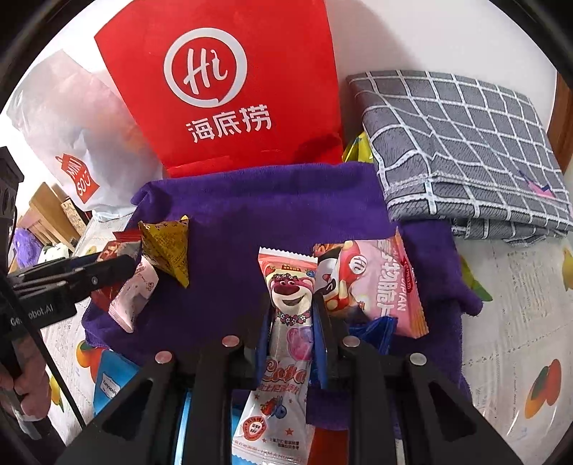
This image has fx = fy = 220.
Point (269, 406) is how far from the camera in cm? Answer in a sentence.
Answer: The range from the camera to point (269, 406) is 8 cm.
Where along the depth axis is point (413, 358), counting from the camera in cm? Answer in a sentence.
Answer: The picture puts point (413, 358) at a depth of 6 cm.
For the log: distance between point (233, 174) and point (320, 115) in cm? Answer in a sentence.
Answer: The distance from point (233, 174) to point (320, 115) is 11 cm.
